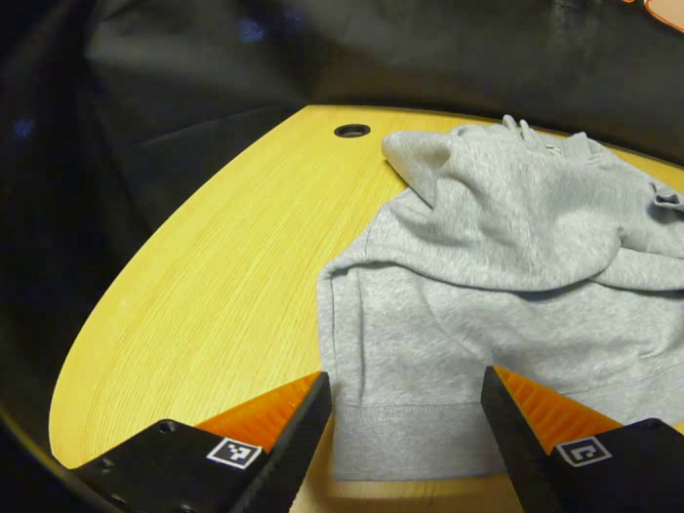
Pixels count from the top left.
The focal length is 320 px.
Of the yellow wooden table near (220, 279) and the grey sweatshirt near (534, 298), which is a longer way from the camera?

the yellow wooden table

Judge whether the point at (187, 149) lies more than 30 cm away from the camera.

yep

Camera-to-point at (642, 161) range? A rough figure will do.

33 cm

